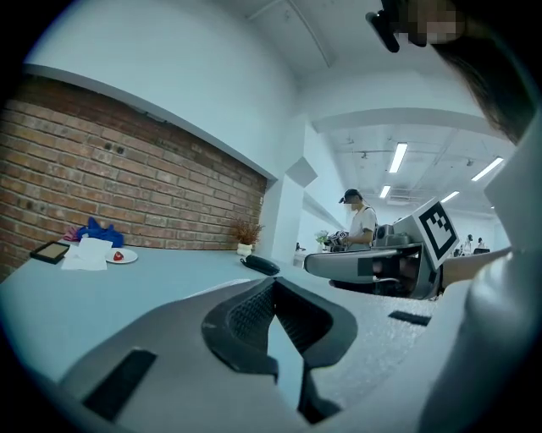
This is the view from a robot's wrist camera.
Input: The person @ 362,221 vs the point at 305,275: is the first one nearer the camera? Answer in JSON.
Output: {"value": false}
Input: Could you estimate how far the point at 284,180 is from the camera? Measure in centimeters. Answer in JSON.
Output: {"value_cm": 110.4}
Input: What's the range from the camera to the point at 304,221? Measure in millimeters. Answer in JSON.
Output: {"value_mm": 2098}
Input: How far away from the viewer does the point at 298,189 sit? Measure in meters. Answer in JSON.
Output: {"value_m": 1.311}
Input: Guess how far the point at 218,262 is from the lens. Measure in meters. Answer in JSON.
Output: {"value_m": 0.618}
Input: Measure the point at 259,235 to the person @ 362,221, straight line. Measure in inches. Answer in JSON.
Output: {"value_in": 39.6}
